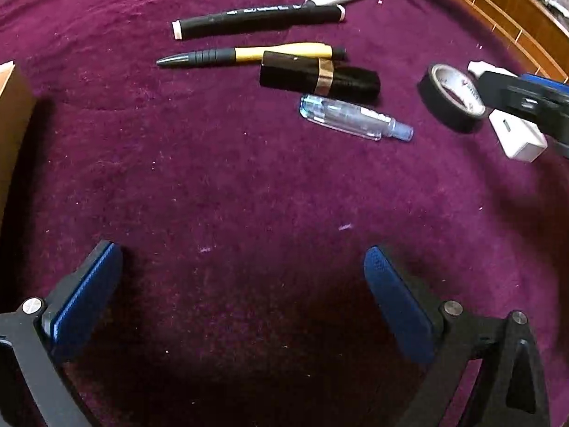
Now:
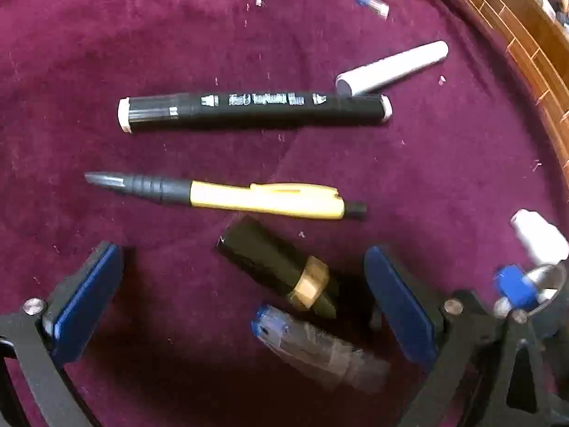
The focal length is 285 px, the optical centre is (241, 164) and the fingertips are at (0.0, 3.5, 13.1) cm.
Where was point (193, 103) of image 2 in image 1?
[222, 15]
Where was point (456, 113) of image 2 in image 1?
[395, 17]
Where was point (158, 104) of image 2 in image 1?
[199, 19]
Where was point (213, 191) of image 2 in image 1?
[250, 50]
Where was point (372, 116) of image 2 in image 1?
[333, 15]
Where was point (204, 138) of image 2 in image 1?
[232, 36]
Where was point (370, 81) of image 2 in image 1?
[326, 0]
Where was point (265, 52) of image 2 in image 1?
[254, 0]
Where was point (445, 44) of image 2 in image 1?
out of view
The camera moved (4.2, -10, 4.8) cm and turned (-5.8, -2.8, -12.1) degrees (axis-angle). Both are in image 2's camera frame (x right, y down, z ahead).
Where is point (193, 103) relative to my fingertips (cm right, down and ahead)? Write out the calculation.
In image 1: (222, 15)
Lens distortion: too large to triangulate
Depth by eye: about 13.2 cm
Right of the camera = (x - centre x) * depth / focal length = (193 - 241) * 13.2 / 285 = -2.2 cm
Down from the camera = (y - centre y) * depth / focal length = (103 - 164) * 13.2 / 285 = -2.8 cm
Offset = (right, down, depth) - fingertips = (-2.2, -2.8, 13.2) - (0.0, 3.5, 13.1) = (-2.2, -6.3, 0.1) cm
Between the fingers? no
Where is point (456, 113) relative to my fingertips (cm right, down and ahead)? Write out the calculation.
In image 1: (395, 17)
Lens distortion: too large to triangulate
Depth by eye: about 16.7 cm
Right of the camera: about 16.2 cm
Down from the camera: about -3.8 cm
Offset = (right, down, depth) - fingertips = (16.2, -3.8, 16.7) - (0.0, 3.5, 13.1) = (16.2, -7.3, 3.6) cm
Between the fingers? no
